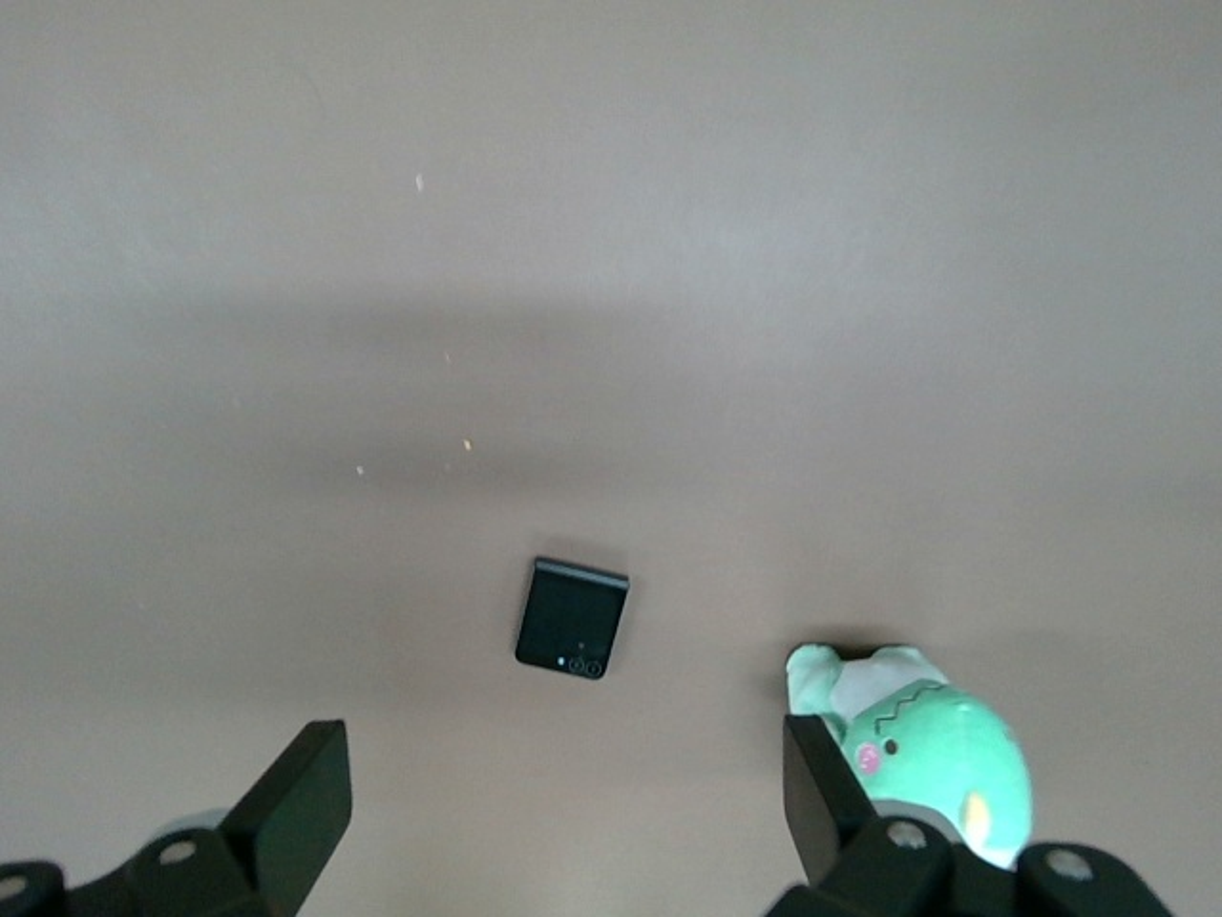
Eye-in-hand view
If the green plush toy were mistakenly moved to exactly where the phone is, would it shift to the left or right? Left.
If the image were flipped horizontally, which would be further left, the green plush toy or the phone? The green plush toy.
